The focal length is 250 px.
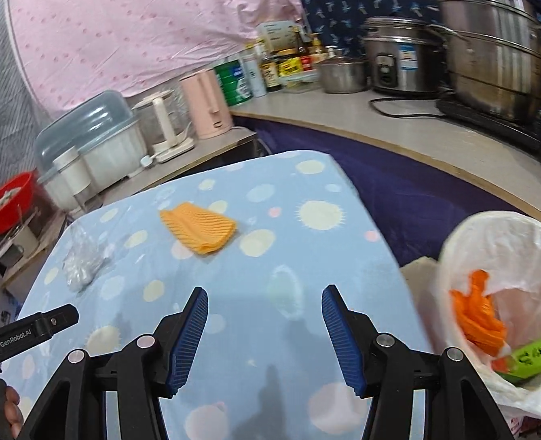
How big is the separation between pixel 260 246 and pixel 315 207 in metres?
0.10

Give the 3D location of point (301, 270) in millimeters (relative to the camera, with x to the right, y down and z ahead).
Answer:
(34, 56, 273)

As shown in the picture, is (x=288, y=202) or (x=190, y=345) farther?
(x=288, y=202)

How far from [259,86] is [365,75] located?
43.8 cm

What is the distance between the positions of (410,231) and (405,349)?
56.3 cm

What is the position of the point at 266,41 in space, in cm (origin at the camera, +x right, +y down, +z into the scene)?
(-1.3, -83.8, 96.2)

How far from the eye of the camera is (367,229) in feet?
1.00

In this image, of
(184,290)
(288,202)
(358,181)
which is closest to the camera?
(184,290)

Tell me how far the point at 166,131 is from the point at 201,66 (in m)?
0.41

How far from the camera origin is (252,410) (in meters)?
0.16

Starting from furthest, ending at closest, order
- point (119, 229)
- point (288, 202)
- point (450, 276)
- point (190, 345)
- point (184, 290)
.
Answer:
point (119, 229) → point (288, 202) → point (184, 290) → point (450, 276) → point (190, 345)

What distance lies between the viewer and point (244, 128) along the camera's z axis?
829 millimetres

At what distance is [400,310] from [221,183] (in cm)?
35.7

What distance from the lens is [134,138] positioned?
2.247 ft

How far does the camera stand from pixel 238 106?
887 mm

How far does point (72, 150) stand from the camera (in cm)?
51.6

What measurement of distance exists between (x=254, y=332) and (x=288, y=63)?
1051 mm

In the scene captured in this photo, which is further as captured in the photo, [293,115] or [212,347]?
[293,115]

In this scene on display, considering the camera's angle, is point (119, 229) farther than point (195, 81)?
No

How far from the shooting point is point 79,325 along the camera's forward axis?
0.840 ft

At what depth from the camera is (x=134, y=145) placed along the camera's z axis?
2.287ft

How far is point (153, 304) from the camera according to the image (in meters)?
0.27

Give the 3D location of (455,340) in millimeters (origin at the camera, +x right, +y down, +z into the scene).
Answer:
(150, 94, 143)
